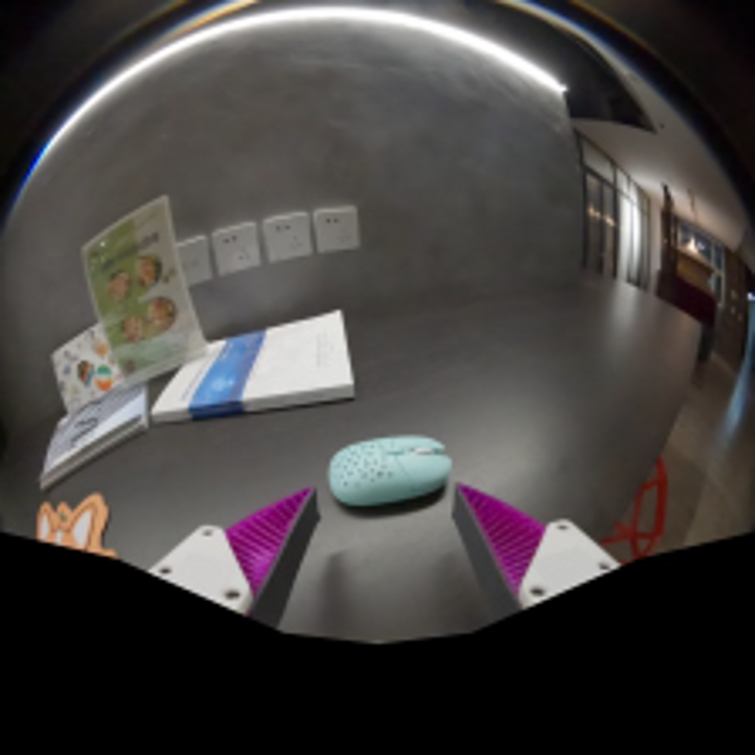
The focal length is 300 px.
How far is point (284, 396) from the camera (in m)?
0.345
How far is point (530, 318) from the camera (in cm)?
55.9
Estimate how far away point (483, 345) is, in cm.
46.4
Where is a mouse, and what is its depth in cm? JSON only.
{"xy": [382, 470], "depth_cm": 22.0}
